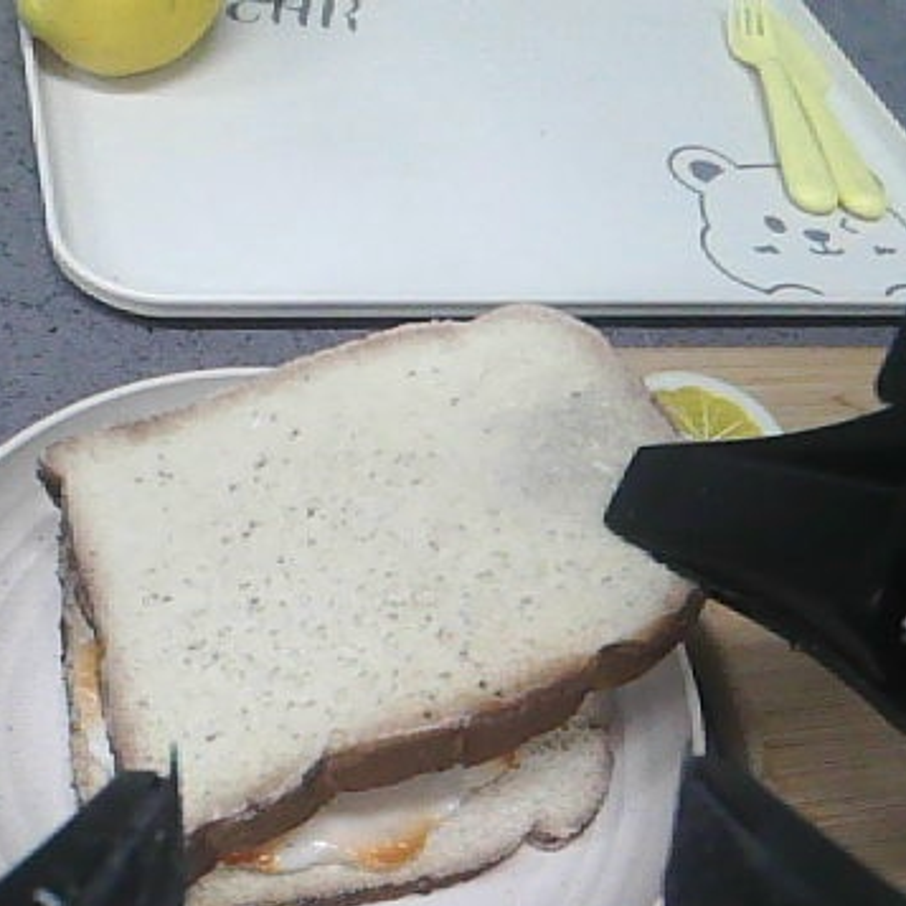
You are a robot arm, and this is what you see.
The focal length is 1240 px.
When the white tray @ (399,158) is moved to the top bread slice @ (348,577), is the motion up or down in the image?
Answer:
down
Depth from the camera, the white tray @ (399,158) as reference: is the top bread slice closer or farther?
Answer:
closer
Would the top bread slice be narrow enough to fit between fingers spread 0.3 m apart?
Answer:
yes
